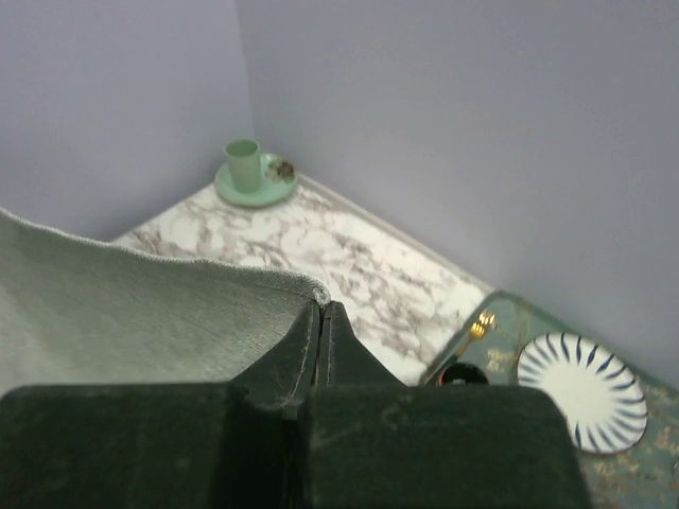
> Compared with the pale green cup at (x=243, y=164), is the small gold fork at (x=480, y=323) closer to the camera?
Yes
> depth from camera for the matching saucer at (x=265, y=195)
Round it. Reply in plain English.
97 cm or so.
> If you measured from the camera, would the point at (x=529, y=137) or the point at (x=128, y=218) be closer? Reply in plain English.
The closer one is the point at (x=529, y=137).
> Where along the depth axis is the point at (x=125, y=464), counting from the camera? Round it. Reply in plain English.
3 cm.
> What's the depth of the green patterned tray at (x=637, y=467) in this frame? Round it. Reply in plain English.
Approximately 60 cm.
> The blue-striped plate at (x=581, y=389) closer than 200 cm to the lens?
Yes
> Checking: how far is the point at (x=644, y=373) from my camera right now? Round it. Reply in plain English.
The camera is 70 cm from the point at (x=644, y=373).
> Straight-line distance, the green patterned tray at (x=637, y=467) to the pale green cup at (x=243, y=164)? Round it. Reply in plain English.
Roughly 88 cm in a straight line.
